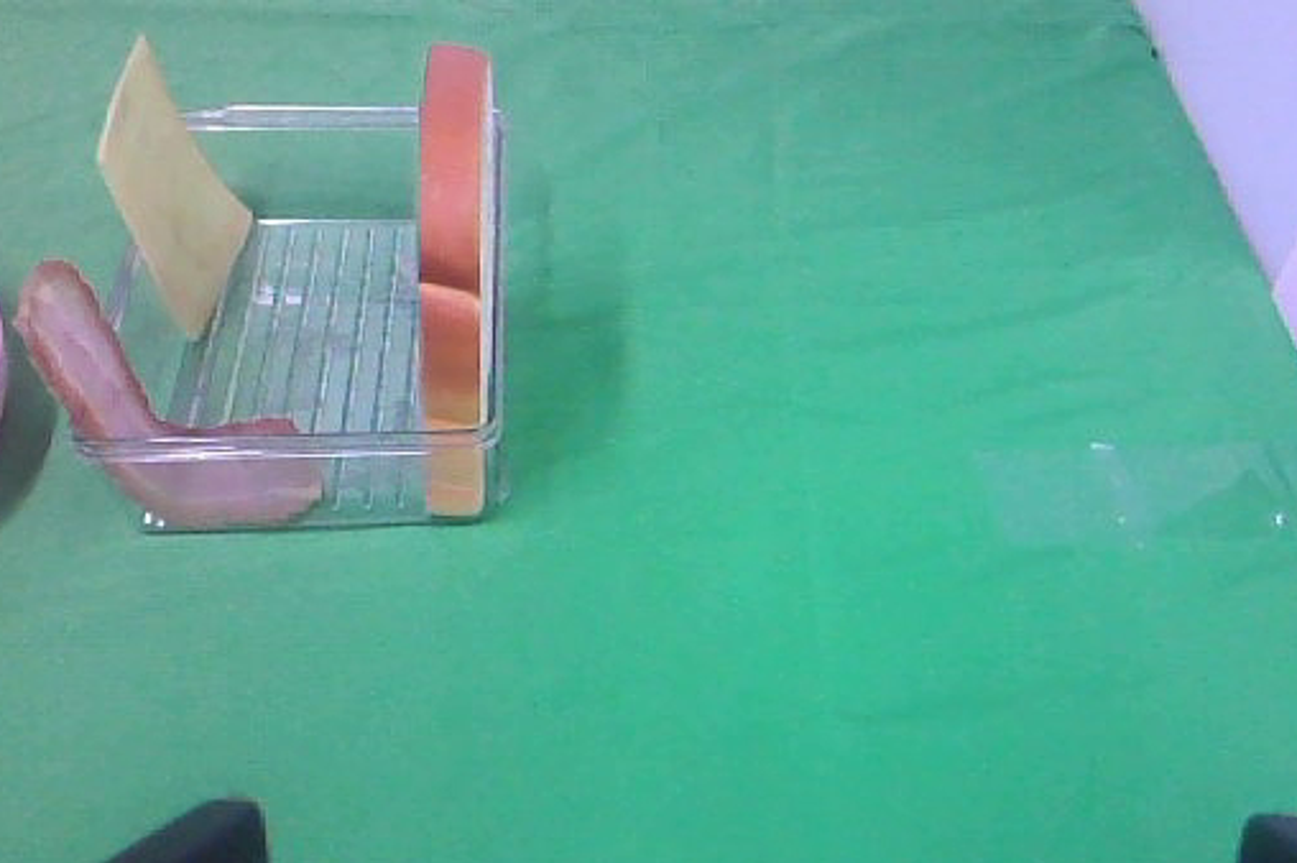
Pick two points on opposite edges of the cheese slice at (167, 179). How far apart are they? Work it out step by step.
True size ≈ 8.8 cm
Edges: (118, 80), (223, 290)
Apparent size = sqrt((223 - 118)^2 + (290 - 80)^2) = 235 px
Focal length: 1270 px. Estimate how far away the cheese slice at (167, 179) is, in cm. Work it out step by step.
Depth = focal length * true size / apparent size = 1270 * 8.8 / 235 = 47.6 cm
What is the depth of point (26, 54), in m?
0.608
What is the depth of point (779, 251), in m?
0.554
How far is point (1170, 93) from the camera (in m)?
0.651
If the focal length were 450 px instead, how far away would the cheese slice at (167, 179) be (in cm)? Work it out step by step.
Depth = focal length * true size / apparent size = 450 * 8.8 / 235 = 16.9 cm
